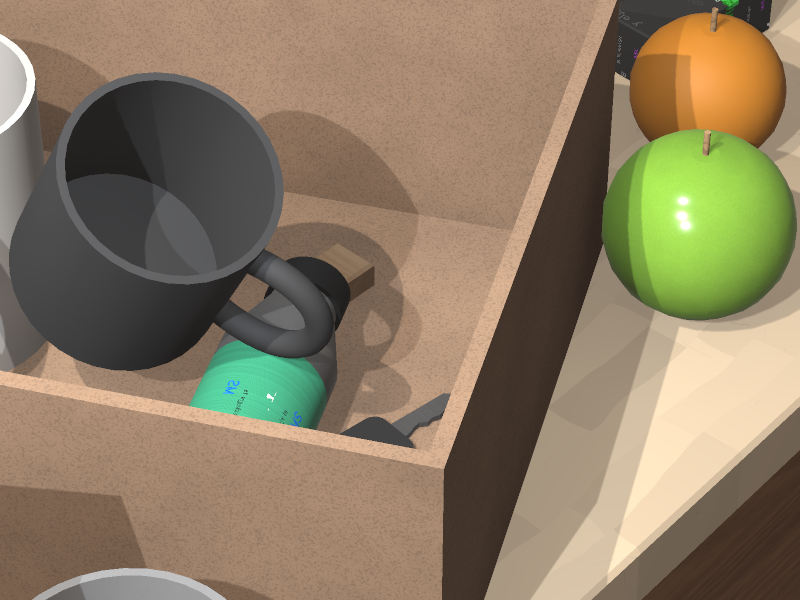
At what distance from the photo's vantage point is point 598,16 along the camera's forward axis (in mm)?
966

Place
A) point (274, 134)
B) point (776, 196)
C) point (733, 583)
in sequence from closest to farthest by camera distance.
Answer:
point (776, 196) < point (274, 134) < point (733, 583)

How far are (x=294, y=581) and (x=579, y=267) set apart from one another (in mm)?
216

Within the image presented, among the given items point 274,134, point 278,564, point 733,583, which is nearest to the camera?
point 278,564

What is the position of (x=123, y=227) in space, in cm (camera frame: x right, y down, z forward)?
(-9.9, -2.6, 95.2)

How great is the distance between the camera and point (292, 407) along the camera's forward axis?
0.93 m

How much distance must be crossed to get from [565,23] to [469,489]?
0.22 meters

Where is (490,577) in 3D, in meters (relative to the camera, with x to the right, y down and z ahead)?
(0.031, 0.096, 0.917)

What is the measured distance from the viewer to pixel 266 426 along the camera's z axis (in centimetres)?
80.2

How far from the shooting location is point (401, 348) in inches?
39.54

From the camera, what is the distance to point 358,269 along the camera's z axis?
1020mm

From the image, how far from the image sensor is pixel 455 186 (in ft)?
3.45

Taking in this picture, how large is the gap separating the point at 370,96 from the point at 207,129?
0.420ft

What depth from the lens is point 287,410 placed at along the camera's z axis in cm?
92.3

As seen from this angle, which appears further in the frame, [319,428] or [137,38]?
[137,38]

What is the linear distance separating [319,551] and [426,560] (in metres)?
0.04

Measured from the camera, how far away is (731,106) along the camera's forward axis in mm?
1055

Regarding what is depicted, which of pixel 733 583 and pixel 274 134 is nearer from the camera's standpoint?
pixel 274 134

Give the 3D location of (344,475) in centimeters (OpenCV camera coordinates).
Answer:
(-1.7, 5.3, 80.2)

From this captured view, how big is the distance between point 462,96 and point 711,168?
103 millimetres

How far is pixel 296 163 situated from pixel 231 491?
0.27 m

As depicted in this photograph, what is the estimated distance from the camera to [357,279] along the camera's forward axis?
3.345 ft
